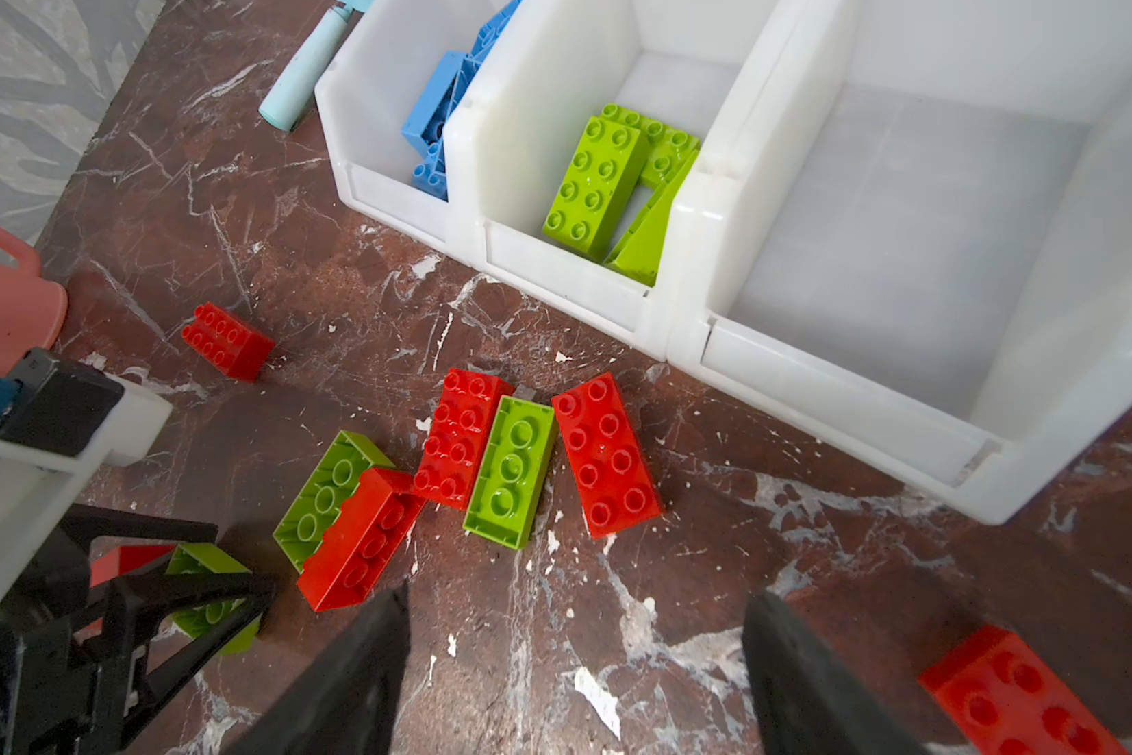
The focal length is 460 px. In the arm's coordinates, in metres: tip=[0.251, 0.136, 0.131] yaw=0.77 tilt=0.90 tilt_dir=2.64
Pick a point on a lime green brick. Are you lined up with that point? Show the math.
Lime green brick: at (611, 151)
Going straight down, the gripper lands at: (663, 574)
Gap right in the picture ~ -0.006 m
Gap up in the picture ~ 0.189 m
Picture right, in the arm's axes = (cos(yaw), sin(yaw)) = (cos(0.77), sin(0.77)) = (0.718, 0.696)
Picture up, in the arm's axes = (-sin(yaw), cos(yaw)) = (-0.696, 0.718)
Move = gap right * picture right + gap up * picture up = -0.006 * (0.718, 0.696) + 0.189 * (-0.696, 0.718) = (-0.136, 0.132) m
Goal = tip + move = (0.251, 0.136) + (-0.136, 0.132) = (0.115, 0.268) m
Distance to move = sqrt((-0.136)**2 + 0.132**2) = 0.190 m
Lined up (within 0.02 m)? 0.190 >= 0.02, so no
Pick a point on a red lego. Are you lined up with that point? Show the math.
Red lego: at (620, 502)
Going straight down, the gripper lands at: (663, 574)
Gap right in the picture ~ -0.013 m
Gap up in the picture ~ 0.027 m
Picture right, in the arm's axes = (cos(yaw), sin(yaw)) = (cos(0.77), sin(0.77)) = (0.718, 0.696)
Picture up, in the arm's axes = (-sin(yaw), cos(yaw)) = (-0.696, 0.718)
Move = gap right * picture right + gap up * picture up = -0.013 * (0.718, 0.696) + 0.027 * (-0.696, 0.718) = (-0.028, 0.010) m
Goal = tip + move = (0.251, 0.136) + (-0.028, 0.010) = (0.223, 0.146) m
Distance to move = sqrt((-0.028)**2 + 0.010**2) = 0.030 m
Lined up (within 0.02 m)? 0.030 >= 0.02, so no
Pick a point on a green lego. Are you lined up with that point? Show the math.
Green lego: at (511, 479)
Going straight down, the gripper lands at: (663, 574)
Gap right in the picture ~ -0.071 m
Gap up in the picture ~ 0.039 m
Picture right, in the arm's axes = (cos(yaw), sin(yaw)) = (cos(0.77), sin(0.77)) = (0.718, 0.696)
Picture up, in the arm's axes = (-sin(yaw), cos(yaw)) = (-0.696, 0.718)
Move = gap right * picture right + gap up * picture up = -0.071 * (0.718, 0.696) + 0.039 * (-0.696, 0.718) = (-0.078, -0.021) m
Goal = tip + move = (0.251, 0.136) + (-0.078, -0.021) = (0.173, 0.115) m
Distance to move = sqrt((-0.078)**2 + (-0.021)**2) = 0.081 m
Lined up (within 0.02 m)? 0.081 >= 0.02, so no
